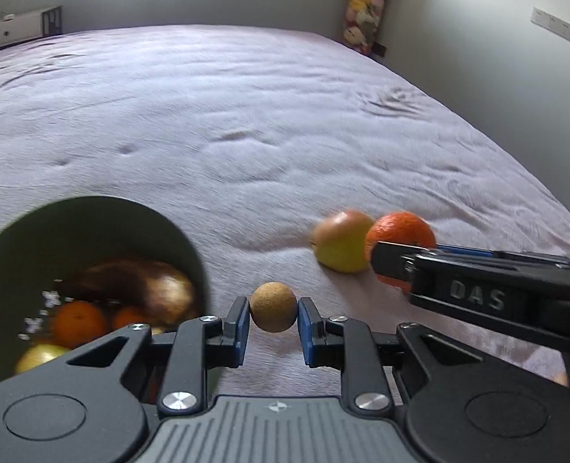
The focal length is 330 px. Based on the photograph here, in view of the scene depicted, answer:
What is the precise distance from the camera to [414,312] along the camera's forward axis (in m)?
0.313

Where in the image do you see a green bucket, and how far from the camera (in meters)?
(12, 241), 0.201 meters

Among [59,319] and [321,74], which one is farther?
[321,74]

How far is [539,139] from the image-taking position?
1.227 metres

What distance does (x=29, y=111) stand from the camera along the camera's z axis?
19.82 inches

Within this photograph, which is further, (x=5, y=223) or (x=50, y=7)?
(x=50, y=7)

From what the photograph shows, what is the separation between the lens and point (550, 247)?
456mm

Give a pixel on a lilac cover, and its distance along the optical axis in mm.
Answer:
(231, 110), 579 mm

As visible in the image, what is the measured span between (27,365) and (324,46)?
1.440 meters

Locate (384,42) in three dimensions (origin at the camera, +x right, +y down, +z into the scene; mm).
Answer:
(773, -1448, 2139)

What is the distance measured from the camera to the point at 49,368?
0.061 metres

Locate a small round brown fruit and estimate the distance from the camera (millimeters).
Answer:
(272, 306), 137 millimeters

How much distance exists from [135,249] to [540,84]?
182.3 centimetres

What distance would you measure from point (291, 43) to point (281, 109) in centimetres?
74.3

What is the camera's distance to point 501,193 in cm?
55.4

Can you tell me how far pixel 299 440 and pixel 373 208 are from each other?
0.392 m

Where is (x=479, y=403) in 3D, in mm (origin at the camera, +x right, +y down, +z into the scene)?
(42, 37, 54)

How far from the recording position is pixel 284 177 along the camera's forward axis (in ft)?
1.451

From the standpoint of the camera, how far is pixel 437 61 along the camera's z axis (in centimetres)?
174.3

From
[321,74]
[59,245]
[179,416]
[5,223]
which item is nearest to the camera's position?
[179,416]
